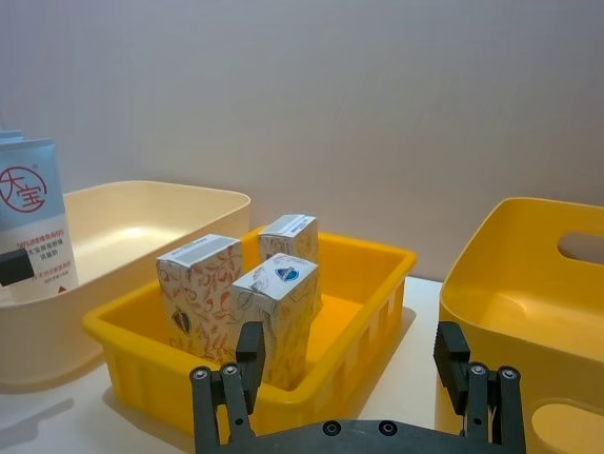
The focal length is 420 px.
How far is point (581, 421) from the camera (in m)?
0.31
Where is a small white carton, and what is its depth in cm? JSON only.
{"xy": [276, 294], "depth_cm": 26.0}
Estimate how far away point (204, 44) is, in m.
0.53
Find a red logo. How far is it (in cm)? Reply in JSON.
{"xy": [23, 190], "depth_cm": 34.0}
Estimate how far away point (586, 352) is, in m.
0.39
